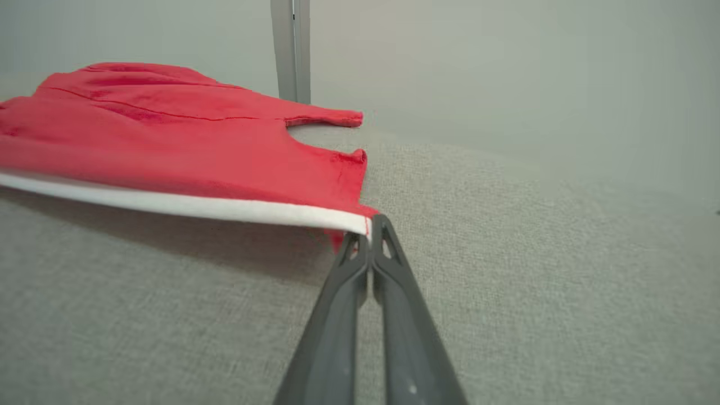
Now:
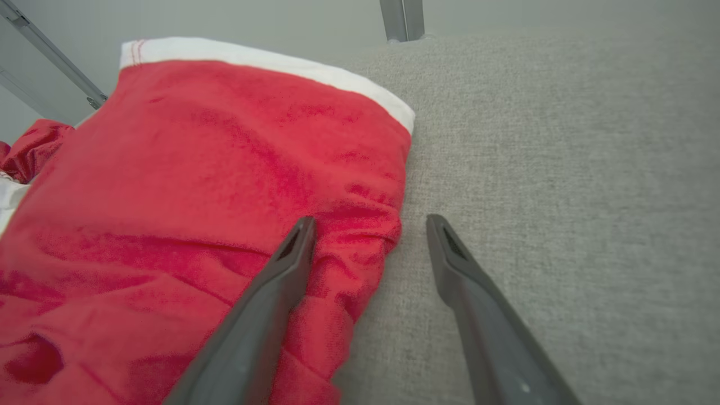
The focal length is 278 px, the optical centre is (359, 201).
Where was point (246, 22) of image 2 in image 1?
[152, 44]
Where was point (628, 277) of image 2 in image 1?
[229, 277]
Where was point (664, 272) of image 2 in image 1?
[252, 277]
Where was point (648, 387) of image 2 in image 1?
[190, 338]
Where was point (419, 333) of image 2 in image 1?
[76, 295]
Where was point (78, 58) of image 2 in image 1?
out of view
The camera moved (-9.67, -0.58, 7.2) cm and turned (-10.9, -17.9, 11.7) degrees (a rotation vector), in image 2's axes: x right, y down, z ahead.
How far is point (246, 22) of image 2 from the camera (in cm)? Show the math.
Same point in image 1: (152, 44)
Lens distortion: too large to triangulate
Depth ≈ 56.9 cm
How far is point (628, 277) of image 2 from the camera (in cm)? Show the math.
Same point in image 1: (229, 277)
Lens distortion: too large to triangulate
Depth ≈ 8.4 cm
